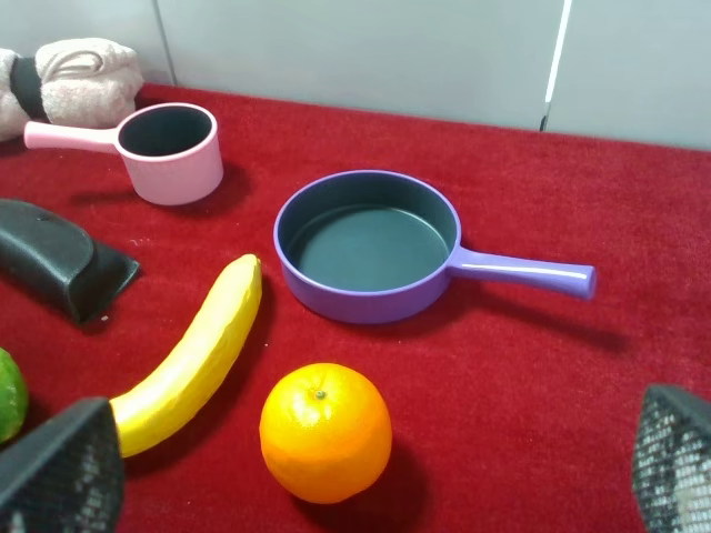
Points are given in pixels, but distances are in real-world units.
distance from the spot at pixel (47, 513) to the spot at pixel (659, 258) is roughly 525 millimetres
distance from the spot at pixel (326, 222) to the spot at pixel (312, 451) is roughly 261 millimetres
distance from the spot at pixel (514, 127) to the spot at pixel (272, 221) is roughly 287 millimetres
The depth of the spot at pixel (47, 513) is 106 millimetres.
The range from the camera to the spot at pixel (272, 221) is 586 millimetres.
